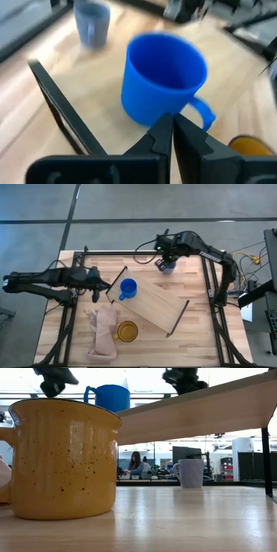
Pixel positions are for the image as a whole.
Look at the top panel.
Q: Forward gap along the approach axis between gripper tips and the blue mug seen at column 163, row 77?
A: 0.144 metres
